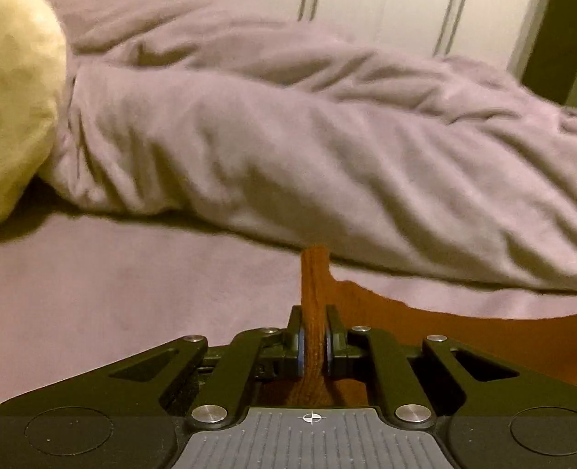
[INFO] distance from camera to the point at <276, 20>: 0.465 m
[INFO] camera range to the point at <540, 72>: 2.489 m
[INFO] the point at <416, 42> range from camera: 1.624 m
[INFO] Distance (the point at <416, 42>, the point at <540, 72>): 2.066 m
[INFO] the point at <255, 130> to the point at <332, 1> dist: 1.724 m
[INFO] the point at <332, 1> depth estimate: 1.552 m
[INFO] more remote of the point at <502, 137> and the point at <255, 130>: the point at <502, 137>
[INFO] Euclidean the point at <502, 137>–the point at <409, 248>: 0.204 m
